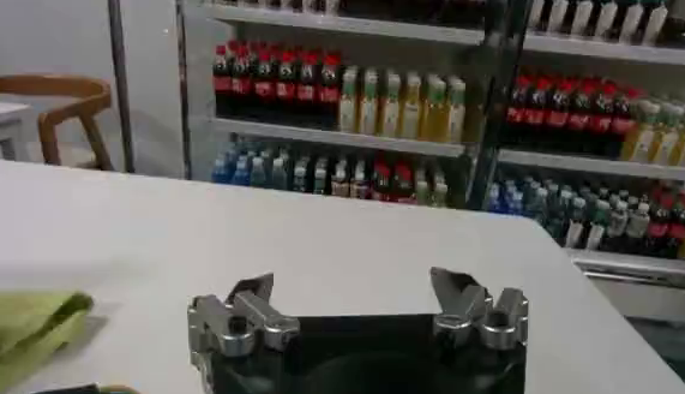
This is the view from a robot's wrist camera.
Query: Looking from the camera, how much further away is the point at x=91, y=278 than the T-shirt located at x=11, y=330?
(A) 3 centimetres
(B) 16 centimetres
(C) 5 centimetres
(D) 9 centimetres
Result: D
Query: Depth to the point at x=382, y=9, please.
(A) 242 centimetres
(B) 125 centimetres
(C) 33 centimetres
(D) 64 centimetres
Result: B
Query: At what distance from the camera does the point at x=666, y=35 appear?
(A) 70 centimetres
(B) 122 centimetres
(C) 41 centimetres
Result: B
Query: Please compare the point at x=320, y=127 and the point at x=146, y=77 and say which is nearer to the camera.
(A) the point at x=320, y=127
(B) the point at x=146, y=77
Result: A
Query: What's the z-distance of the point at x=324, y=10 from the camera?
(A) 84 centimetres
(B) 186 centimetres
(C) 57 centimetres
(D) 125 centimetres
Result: D
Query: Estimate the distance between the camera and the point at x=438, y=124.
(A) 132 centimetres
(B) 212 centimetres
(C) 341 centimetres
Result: A
